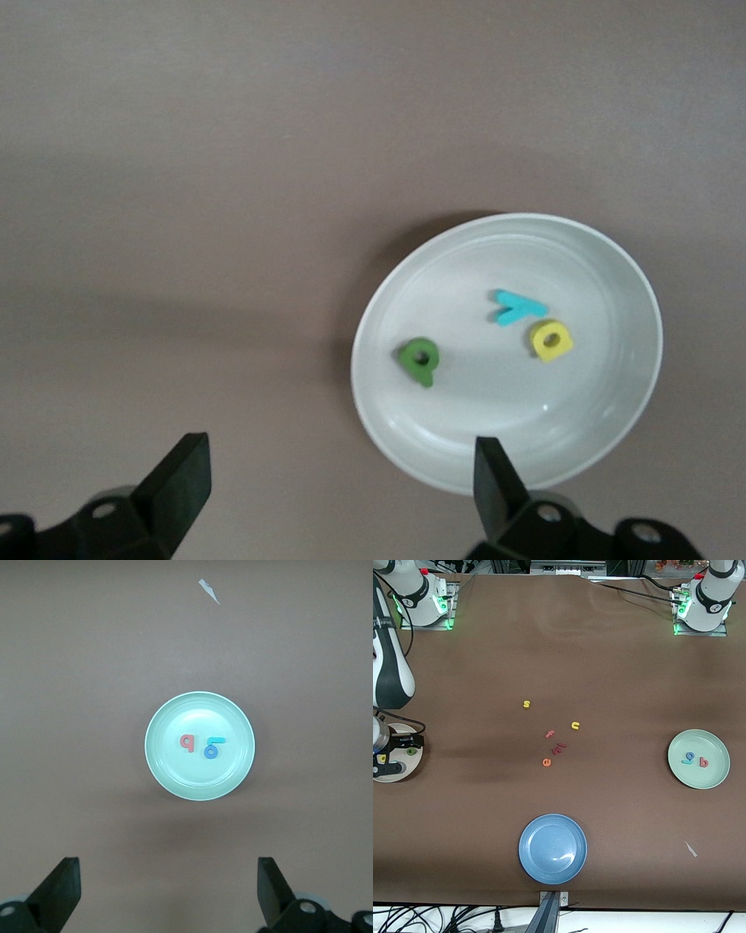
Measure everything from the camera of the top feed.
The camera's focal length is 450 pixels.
Tell the distance of the fingers tips to the beige plate at (x=502, y=413). I need it in inches.
Answer:
7.4 inches
